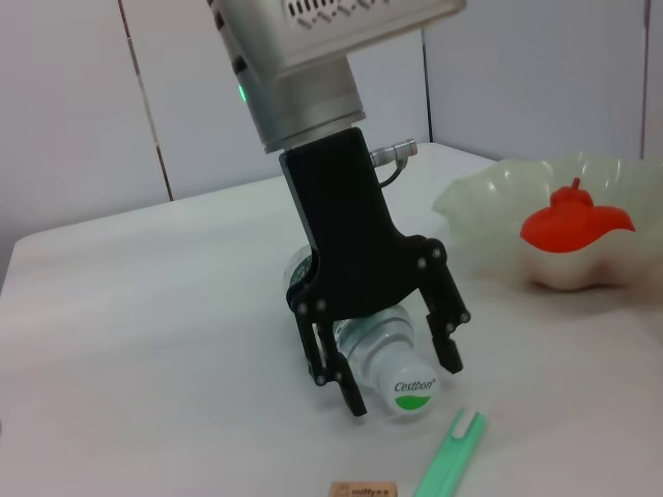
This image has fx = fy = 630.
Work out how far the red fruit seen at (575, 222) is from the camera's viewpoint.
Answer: The distance between the lens and the red fruit seen at (575, 222) is 451 mm.
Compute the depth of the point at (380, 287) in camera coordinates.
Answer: The distance from the camera to the point at (380, 287) is 325 mm.
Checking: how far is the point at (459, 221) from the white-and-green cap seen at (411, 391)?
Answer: The segment joining the point at (459, 221) and the white-and-green cap seen at (411, 391) has a length of 212 mm.
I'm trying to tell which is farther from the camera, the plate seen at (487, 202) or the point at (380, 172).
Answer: Of the pair the plate seen at (487, 202) and the point at (380, 172), the one farther out is the point at (380, 172).
